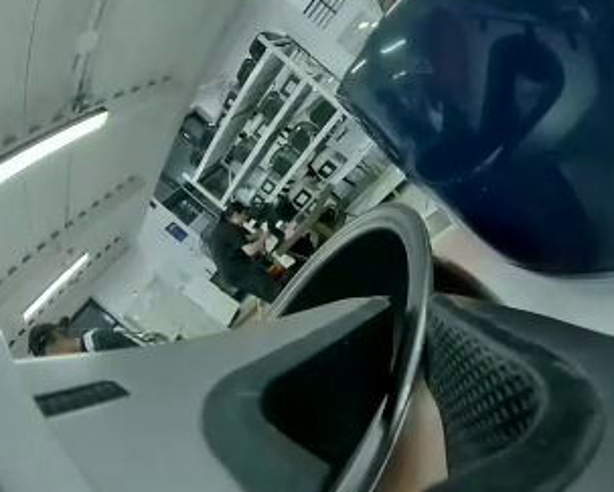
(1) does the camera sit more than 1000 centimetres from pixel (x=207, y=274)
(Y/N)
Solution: N.
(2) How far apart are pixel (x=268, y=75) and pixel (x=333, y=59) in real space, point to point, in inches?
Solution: That's roughly 26 inches.
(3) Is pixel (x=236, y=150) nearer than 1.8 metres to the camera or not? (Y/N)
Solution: N.
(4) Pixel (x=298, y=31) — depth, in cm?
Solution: 260 centimetres, roughly.
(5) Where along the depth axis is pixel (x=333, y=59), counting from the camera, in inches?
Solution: The depth is 105 inches.
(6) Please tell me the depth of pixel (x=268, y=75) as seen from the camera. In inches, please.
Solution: Maybe 109 inches.
